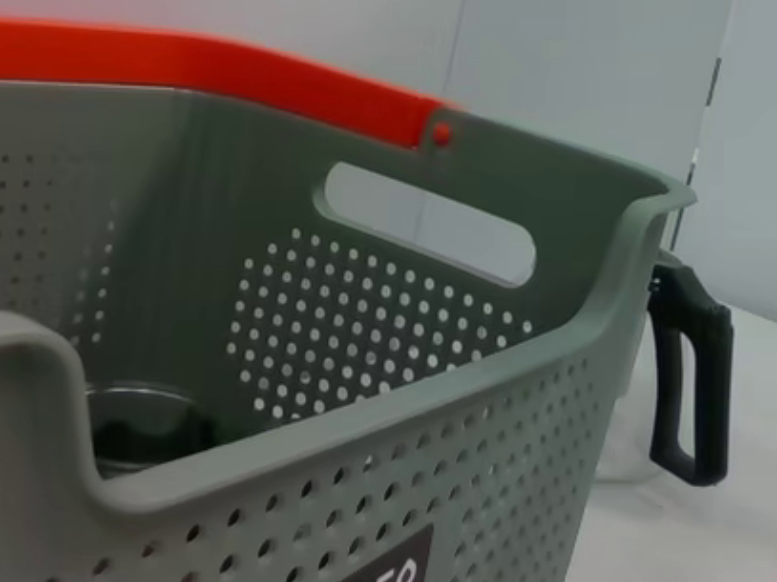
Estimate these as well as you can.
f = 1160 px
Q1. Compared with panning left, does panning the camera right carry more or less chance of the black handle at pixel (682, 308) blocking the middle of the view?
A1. More.

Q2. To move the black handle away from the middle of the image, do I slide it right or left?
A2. Right.

